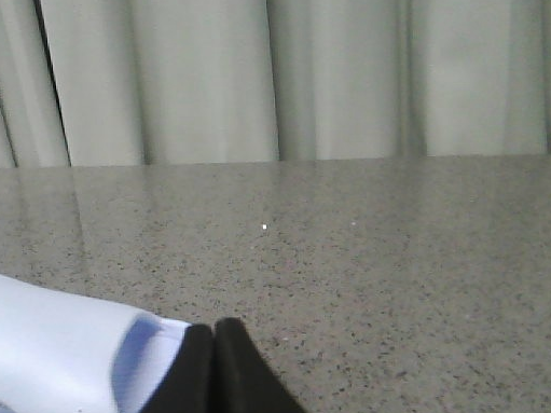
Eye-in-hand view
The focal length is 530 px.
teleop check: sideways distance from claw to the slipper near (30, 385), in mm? 70 mm to the left
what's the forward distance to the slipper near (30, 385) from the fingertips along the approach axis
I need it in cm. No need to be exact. About 7 cm
